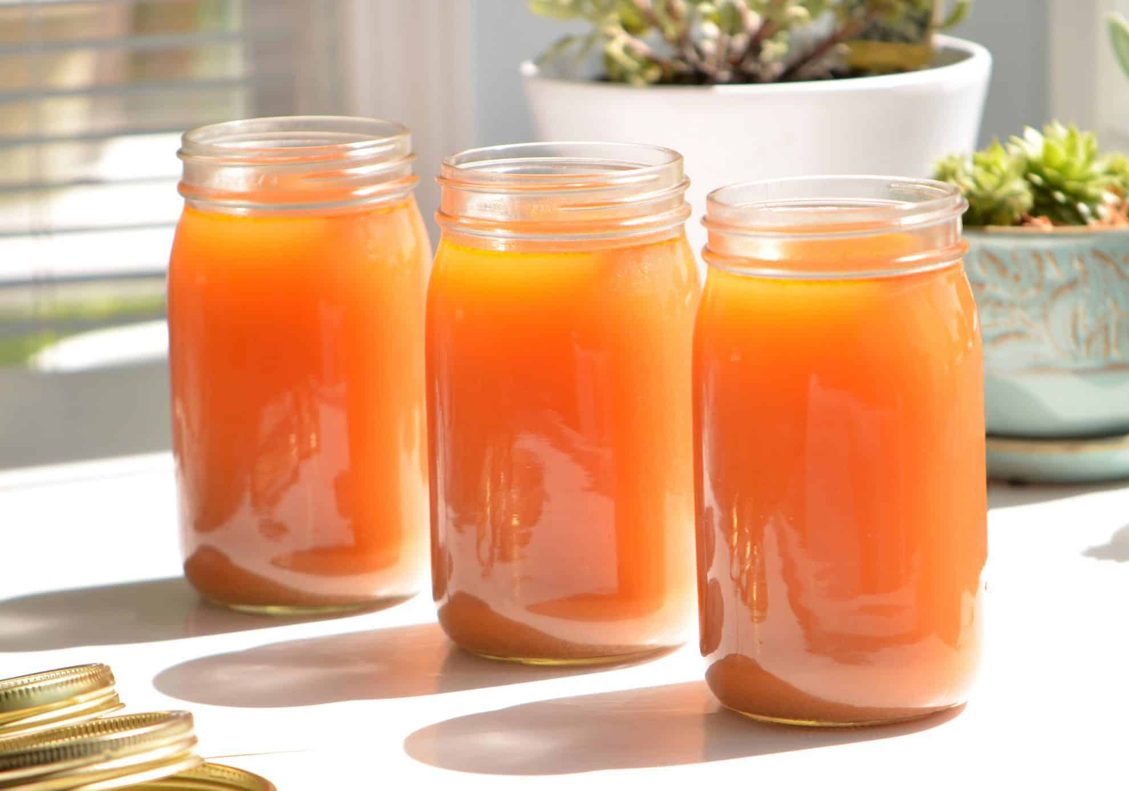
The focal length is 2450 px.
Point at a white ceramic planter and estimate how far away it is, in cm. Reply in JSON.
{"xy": [779, 121], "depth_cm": 117.8}
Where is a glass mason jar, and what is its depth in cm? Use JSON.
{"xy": [838, 453], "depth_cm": 78.6}
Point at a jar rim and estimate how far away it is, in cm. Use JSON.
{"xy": [831, 207], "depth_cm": 83.4}
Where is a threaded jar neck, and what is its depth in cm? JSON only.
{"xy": [833, 228], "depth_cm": 78.9}
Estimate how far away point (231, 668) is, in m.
0.886
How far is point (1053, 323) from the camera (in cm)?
107.5
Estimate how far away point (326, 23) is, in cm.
157.4
